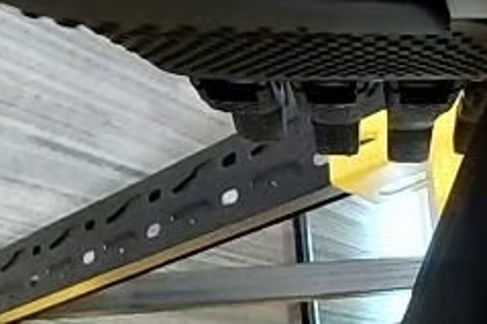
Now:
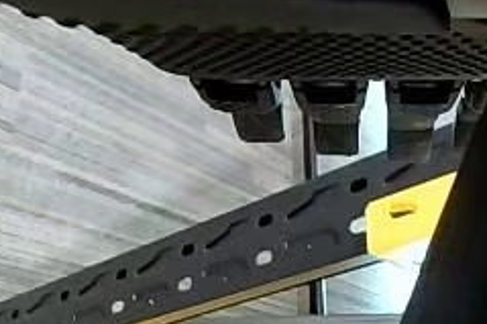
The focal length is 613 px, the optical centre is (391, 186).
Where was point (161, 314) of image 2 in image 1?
[132, 262]
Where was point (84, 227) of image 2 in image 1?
[60, 191]
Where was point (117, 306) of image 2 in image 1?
[88, 257]
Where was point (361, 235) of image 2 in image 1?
[324, 166]
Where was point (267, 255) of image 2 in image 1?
[233, 195]
